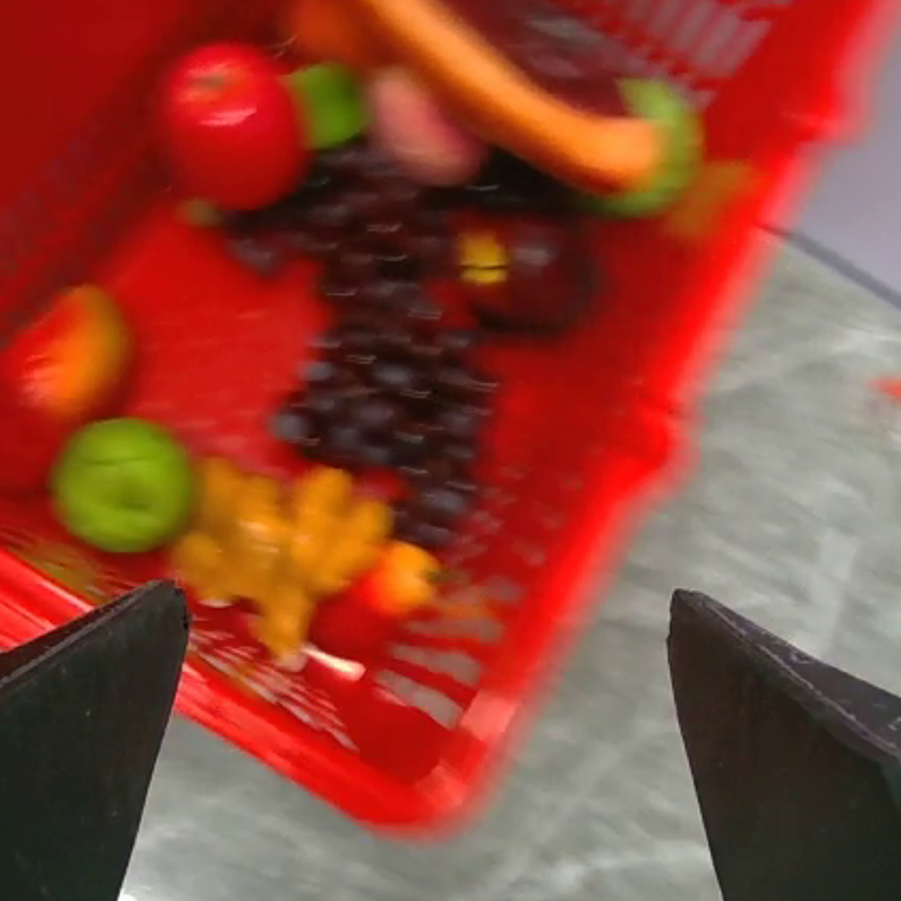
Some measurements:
Query: Grasp planning: width of the red round fruit located at x=236, y=146?
Result: 0.070 m
